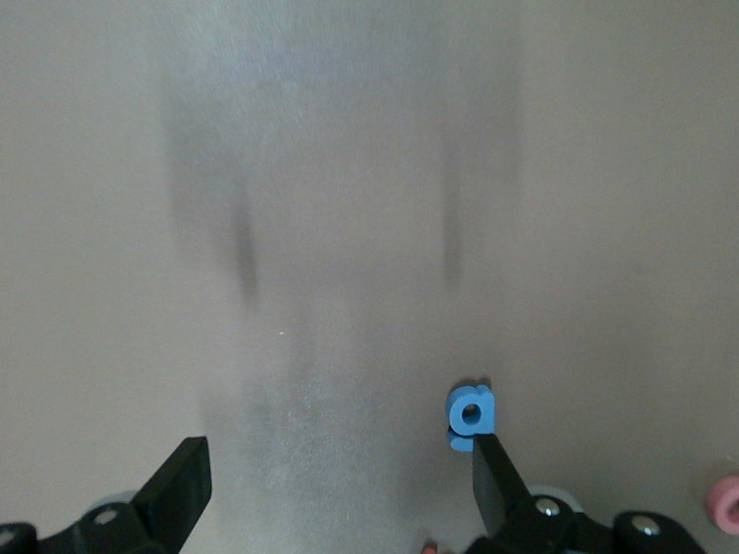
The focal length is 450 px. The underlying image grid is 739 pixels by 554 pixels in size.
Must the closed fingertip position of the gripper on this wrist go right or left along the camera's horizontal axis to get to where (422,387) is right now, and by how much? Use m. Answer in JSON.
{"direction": "right", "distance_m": 0.036}

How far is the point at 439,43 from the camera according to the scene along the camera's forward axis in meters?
0.196

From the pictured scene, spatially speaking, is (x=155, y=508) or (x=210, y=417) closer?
(x=155, y=508)

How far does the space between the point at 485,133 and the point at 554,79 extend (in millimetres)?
40

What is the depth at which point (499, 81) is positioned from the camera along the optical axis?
0.202 metres

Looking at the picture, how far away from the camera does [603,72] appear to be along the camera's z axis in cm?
20.6

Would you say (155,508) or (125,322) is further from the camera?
(125,322)

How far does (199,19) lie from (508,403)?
233mm

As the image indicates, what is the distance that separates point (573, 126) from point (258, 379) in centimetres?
19.4

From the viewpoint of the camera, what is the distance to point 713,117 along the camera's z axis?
0.709 ft

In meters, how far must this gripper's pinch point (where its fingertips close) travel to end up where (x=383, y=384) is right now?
0.065

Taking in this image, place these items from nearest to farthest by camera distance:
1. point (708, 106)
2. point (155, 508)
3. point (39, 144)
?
point (155, 508) → point (39, 144) → point (708, 106)

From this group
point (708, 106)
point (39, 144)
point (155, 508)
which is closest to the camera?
point (155, 508)

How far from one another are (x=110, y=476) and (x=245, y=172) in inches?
6.54

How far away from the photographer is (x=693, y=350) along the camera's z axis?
0.793 ft

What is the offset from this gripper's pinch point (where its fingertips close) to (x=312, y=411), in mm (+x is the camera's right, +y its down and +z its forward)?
(-19, 7, 62)

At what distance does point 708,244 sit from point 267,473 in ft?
0.846

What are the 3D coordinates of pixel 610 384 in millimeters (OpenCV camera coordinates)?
(129, 58, 241)

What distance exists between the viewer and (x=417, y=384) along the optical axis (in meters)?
0.229

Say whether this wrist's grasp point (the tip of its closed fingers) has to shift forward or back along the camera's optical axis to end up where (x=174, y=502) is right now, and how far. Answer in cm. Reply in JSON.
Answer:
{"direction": "back", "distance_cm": 4.2}

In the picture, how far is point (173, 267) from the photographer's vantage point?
0.204m

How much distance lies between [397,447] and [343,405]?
0.125 ft

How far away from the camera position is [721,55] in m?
0.210

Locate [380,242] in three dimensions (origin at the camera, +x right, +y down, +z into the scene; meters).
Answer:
(0.004, -0.017, 0.212)

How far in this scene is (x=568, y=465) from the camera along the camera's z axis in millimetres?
249

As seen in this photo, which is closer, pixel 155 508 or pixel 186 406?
pixel 155 508

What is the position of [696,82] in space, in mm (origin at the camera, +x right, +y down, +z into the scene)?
(155, -94, 212)
